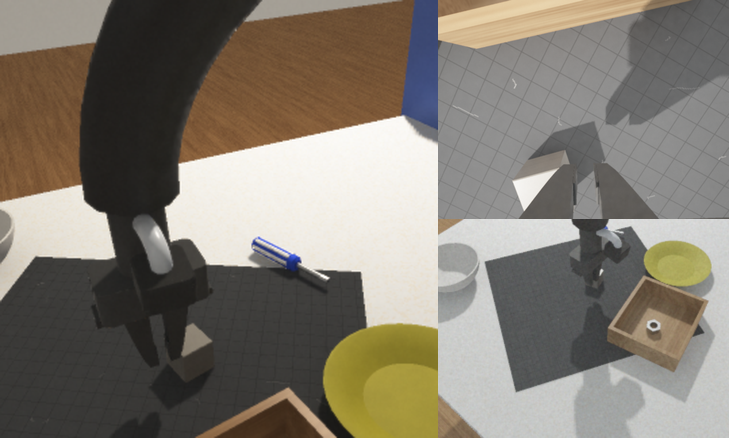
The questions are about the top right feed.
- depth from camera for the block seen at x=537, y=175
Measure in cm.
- 12.4 centimetres.
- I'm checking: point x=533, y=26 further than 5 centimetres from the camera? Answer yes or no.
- Yes.
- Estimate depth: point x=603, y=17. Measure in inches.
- 5.1 inches.
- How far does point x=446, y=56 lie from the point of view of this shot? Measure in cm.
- 14.3 centimetres.
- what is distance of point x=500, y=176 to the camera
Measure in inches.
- 6.2 inches.
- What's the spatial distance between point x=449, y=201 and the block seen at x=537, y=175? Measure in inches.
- 3.8 inches.
